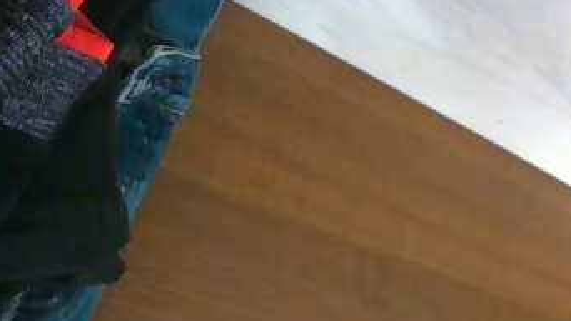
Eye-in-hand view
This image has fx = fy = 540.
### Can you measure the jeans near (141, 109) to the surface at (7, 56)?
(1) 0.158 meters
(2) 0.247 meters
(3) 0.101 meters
(1) 0.158 meters

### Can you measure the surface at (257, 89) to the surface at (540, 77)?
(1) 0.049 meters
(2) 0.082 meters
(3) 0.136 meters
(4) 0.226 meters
(4) 0.226 meters

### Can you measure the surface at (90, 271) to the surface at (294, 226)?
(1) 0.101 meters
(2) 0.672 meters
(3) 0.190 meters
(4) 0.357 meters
(3) 0.190 meters

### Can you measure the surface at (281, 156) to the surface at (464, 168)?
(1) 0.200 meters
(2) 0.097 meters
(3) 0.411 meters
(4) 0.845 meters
(1) 0.200 meters

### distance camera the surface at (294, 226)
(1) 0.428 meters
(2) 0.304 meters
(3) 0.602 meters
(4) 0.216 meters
(1) 0.428 meters

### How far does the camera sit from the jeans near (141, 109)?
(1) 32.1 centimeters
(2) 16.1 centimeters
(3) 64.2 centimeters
(1) 32.1 centimeters

